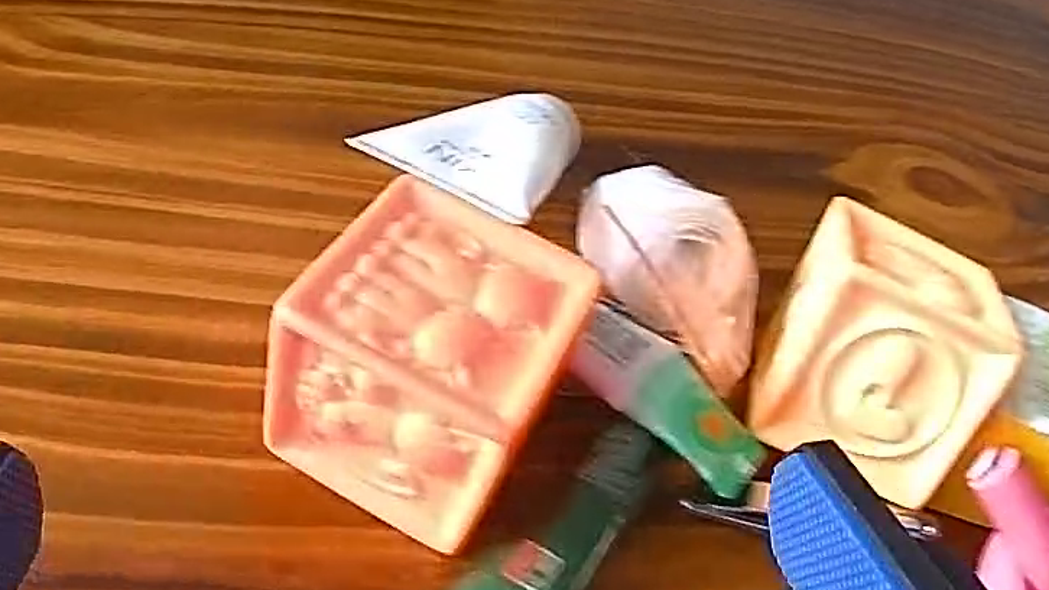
The paler orange block at (416, 349): how wide? Tell me briefly. -> 2.1 in wide.
I need the actual distance from the paler orange block at (416, 349) to the pink knotted tube at (1042, 558), not the on-screen one. Tell me briefly. -> About 7.1 in, straight-line.
